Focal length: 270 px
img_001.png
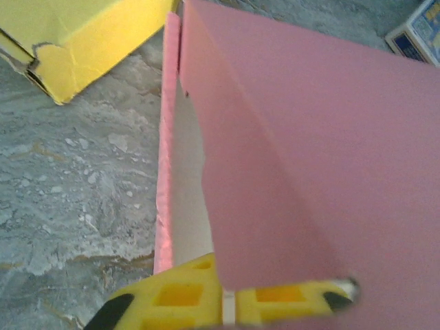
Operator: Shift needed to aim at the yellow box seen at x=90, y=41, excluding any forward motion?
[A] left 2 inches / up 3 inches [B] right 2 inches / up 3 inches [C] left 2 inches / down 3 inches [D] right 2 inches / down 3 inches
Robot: A
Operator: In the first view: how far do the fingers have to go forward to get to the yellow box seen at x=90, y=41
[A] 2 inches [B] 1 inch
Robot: A
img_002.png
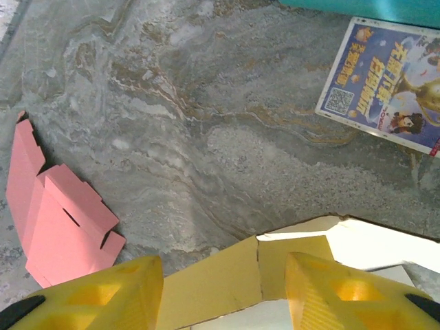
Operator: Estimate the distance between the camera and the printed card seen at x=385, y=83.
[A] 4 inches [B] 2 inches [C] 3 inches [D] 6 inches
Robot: D
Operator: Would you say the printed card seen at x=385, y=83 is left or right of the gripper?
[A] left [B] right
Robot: B
